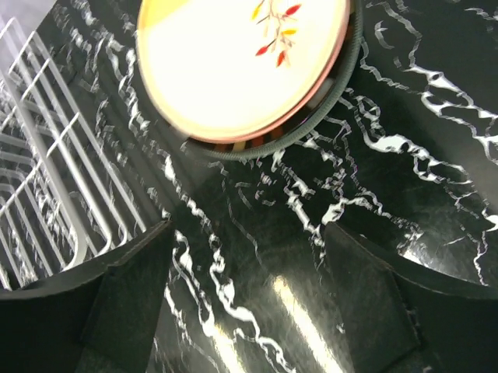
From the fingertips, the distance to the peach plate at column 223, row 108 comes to 6.4 inches.
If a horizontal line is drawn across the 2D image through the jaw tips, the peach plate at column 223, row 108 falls above it.
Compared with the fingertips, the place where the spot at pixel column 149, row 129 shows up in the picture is higher.
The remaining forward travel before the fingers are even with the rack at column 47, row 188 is 8.5 inches.
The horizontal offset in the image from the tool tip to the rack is 12.1 inches to the left.
